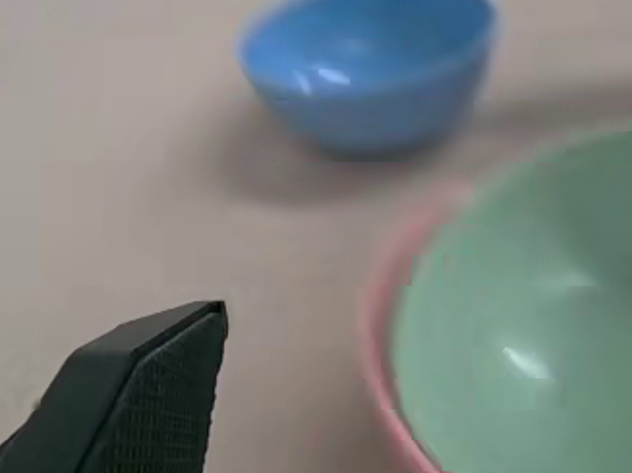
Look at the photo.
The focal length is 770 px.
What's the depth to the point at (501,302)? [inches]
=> around 9.7 in
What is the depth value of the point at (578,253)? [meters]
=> around 0.252 m
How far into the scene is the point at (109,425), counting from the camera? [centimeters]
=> around 6.8 cm
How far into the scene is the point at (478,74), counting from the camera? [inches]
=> around 14.5 in
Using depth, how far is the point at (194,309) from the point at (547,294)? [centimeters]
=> around 18.0 cm
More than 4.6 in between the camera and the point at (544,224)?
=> yes
